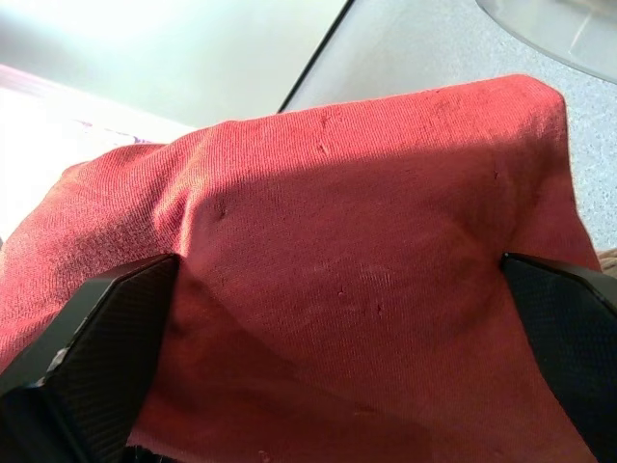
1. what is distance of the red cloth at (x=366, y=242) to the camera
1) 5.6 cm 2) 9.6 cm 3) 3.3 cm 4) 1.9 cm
2
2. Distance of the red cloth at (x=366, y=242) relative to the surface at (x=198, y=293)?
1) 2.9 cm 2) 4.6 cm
2
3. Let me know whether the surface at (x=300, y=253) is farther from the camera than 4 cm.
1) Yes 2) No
1
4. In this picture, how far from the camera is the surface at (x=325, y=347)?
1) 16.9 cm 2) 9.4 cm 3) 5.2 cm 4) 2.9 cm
2
